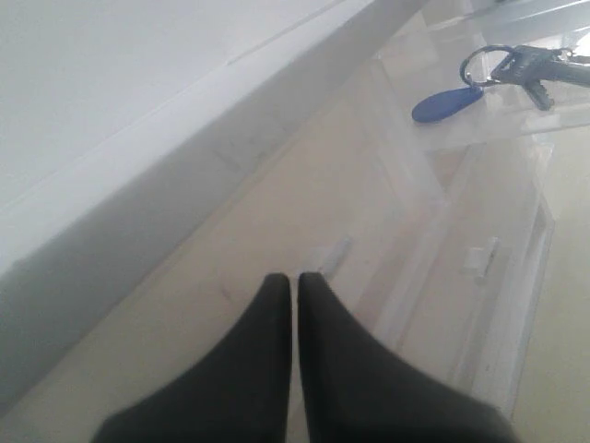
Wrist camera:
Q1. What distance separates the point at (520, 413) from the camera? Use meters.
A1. The depth is 0.262 meters.

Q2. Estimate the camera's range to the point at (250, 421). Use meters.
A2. I'd estimate 0.054 meters.

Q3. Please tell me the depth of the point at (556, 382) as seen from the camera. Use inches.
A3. I'd estimate 10.5 inches.

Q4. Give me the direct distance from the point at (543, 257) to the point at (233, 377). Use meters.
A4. I'd say 0.346 meters.

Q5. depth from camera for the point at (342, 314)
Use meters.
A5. That's 0.092 meters.

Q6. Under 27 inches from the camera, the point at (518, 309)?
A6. Yes

